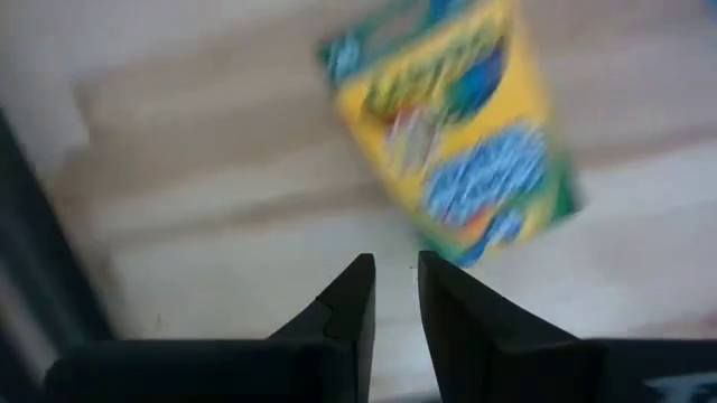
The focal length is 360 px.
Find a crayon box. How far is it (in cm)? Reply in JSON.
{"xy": [455, 123], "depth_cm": 14.5}
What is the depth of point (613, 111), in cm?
17.5
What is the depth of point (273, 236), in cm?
19.2
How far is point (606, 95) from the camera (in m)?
0.17
